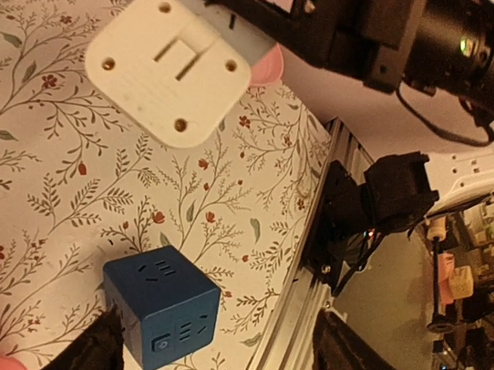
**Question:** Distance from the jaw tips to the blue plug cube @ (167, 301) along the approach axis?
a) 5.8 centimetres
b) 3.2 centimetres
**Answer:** a

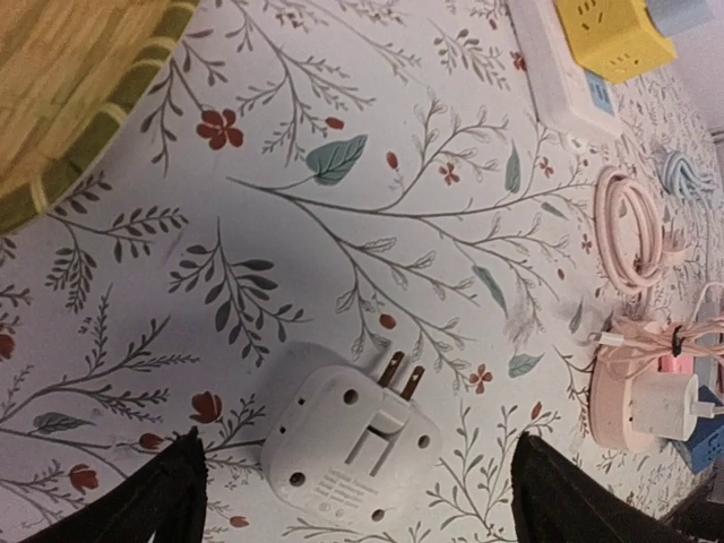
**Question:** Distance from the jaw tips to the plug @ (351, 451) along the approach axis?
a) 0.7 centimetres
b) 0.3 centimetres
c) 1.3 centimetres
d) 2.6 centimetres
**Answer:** d

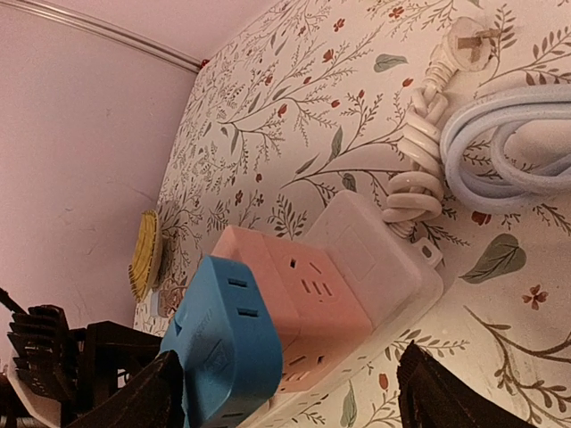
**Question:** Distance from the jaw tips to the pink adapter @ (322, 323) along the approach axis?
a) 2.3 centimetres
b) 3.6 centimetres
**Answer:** a

